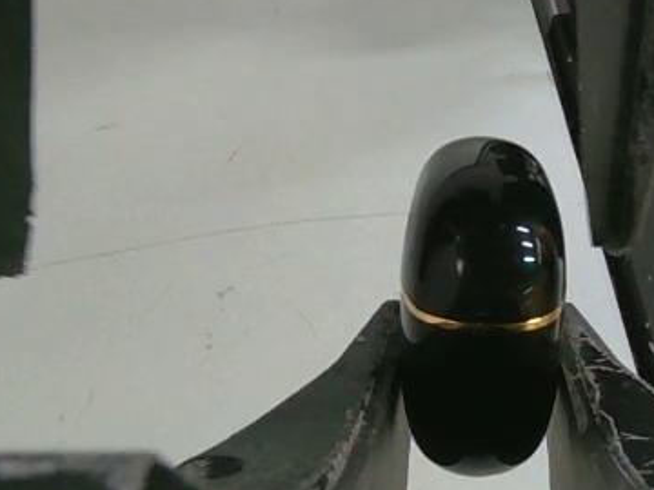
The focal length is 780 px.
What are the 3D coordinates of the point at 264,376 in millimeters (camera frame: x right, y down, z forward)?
(-25, 58, 361)

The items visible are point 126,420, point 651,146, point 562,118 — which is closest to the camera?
point 651,146

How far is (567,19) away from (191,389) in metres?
0.281

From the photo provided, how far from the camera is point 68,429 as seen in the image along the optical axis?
0.357 metres

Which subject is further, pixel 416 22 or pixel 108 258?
pixel 416 22

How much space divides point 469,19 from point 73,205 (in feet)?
0.739

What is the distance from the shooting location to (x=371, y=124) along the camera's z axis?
1.336 feet

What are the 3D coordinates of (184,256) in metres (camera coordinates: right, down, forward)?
(-0.063, 0.005, 0.384)

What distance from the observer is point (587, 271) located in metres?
0.373

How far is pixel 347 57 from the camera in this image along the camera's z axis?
42.3cm

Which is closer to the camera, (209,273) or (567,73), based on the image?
(209,273)

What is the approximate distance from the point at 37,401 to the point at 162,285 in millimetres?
68

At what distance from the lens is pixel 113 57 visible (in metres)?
0.425

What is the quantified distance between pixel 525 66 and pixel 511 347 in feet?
1.151

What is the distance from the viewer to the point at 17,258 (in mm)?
129

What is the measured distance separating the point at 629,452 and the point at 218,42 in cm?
38.4

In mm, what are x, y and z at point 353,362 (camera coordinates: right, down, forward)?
(4, 17, 114)

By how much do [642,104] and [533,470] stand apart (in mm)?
274

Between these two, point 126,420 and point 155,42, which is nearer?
point 126,420

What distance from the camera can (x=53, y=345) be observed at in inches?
14.60

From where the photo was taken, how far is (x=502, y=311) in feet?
0.317

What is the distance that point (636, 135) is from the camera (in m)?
0.100

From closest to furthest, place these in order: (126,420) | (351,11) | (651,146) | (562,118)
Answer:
(651,146), (126,420), (562,118), (351,11)
